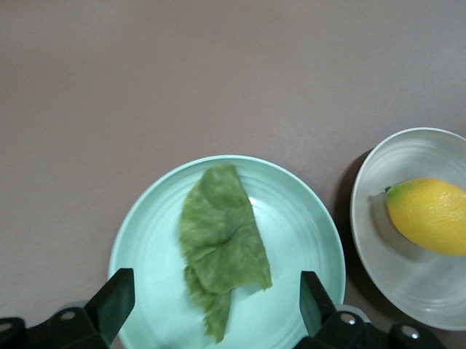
<question>If the arm must stay on the far side of the lemon from the wrinkly green lettuce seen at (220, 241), which side of the lemon should it be on, right or left?</question>
<answer>Right</answer>
<question>Which would a vertical shutter slit moving right-to-left across the frame expose last, the lemon or the wrinkly green lettuce?</question>
<answer>The wrinkly green lettuce</answer>
